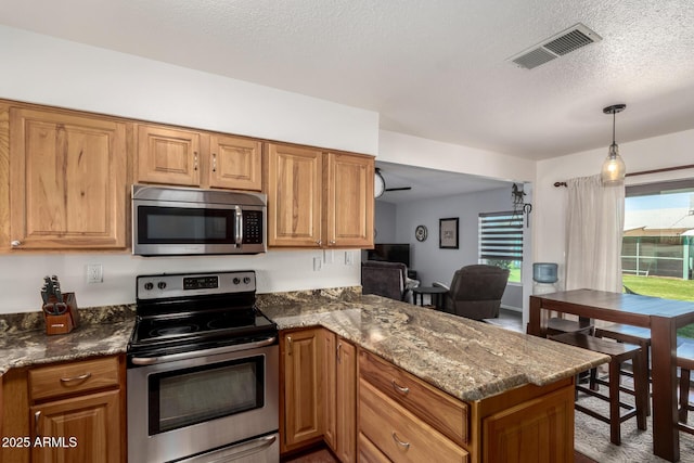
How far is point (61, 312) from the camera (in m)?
1.845
